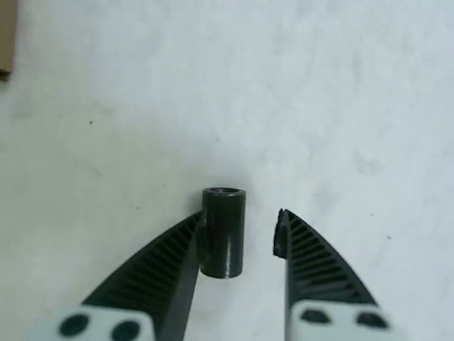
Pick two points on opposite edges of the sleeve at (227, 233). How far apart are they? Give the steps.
Physical span ≈ 1.6 cm
Edge pixels: (200, 232), (243, 234)
Span in the image = √((243 - 200)² + (234 - 232)²) = 43 px
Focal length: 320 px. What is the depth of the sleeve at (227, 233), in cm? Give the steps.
Distance = focal length × physical span / span in the image = 320 × 1.6 / 43 = 11.9 cm
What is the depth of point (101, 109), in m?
0.128
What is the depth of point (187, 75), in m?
0.130
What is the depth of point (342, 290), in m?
0.086
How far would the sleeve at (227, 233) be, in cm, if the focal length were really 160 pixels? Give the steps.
Distance = focal length × physical span / span in the image = 160 × 1.6 / 43 = 6.0 cm
